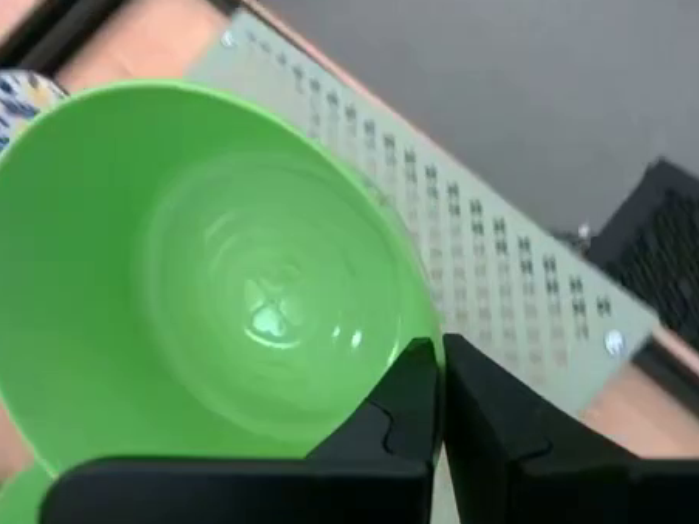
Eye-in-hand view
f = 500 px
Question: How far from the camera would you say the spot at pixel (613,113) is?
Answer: Estimated at 111.9 cm.

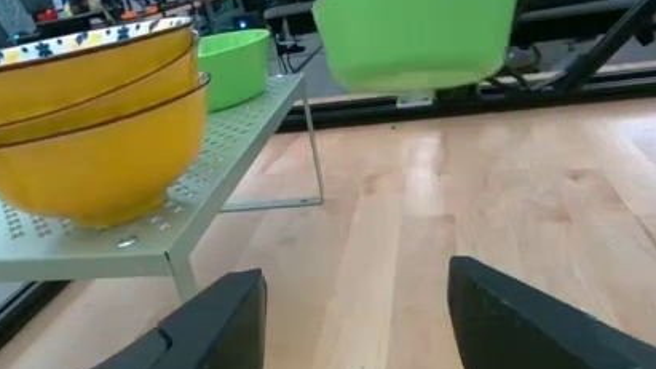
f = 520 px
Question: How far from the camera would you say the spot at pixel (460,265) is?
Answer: Estimated at 10.2 cm.

